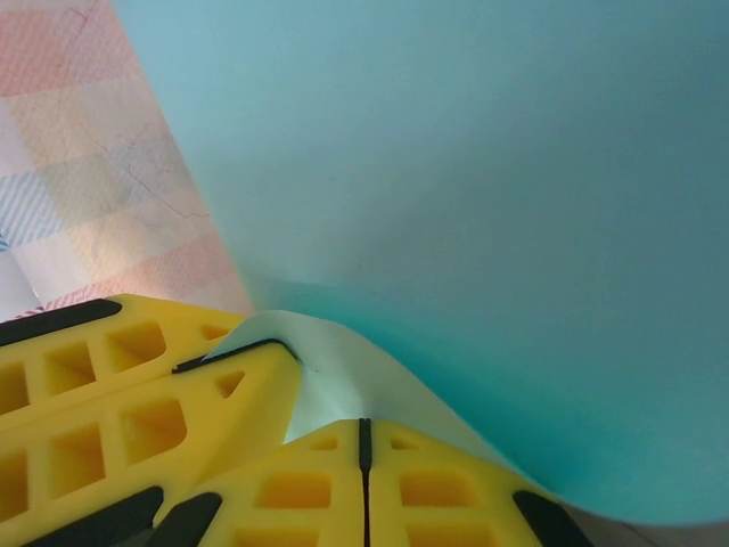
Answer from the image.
In the real scene, the point at (x=275, y=441) and the point at (x=56, y=143) are separated by 15.8 cm, point to point.
The point at (x=275, y=441) and the point at (x=390, y=83) differ in depth, and the closer of them is the point at (x=390, y=83).
Of the point at (x=532, y=311) and the point at (x=216, y=440), the camera is farther from the point at (x=216, y=440).
From the lens, the point at (x=56, y=143) is about 17.6 cm away.
Measured from the camera, the point at (x=107, y=368) is 8.5 cm away.
The point at (x=149, y=56) is at a depth of 9.2 cm.
The direct distance between the point at (x=107, y=368) and the point at (x=149, y=56) works out to 6.4 cm.
